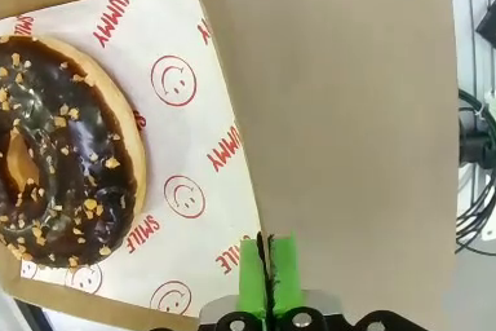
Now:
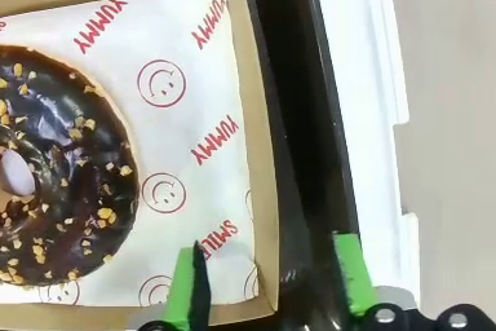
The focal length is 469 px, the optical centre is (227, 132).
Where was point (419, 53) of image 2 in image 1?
[234, 57]
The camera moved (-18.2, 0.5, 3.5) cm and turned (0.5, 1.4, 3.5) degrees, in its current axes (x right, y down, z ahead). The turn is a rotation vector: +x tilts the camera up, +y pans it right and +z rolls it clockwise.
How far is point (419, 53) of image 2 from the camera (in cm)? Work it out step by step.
Match in image 1: (234, 57)
Lens distortion: too large to triangulate
Depth ≈ 39.8 cm
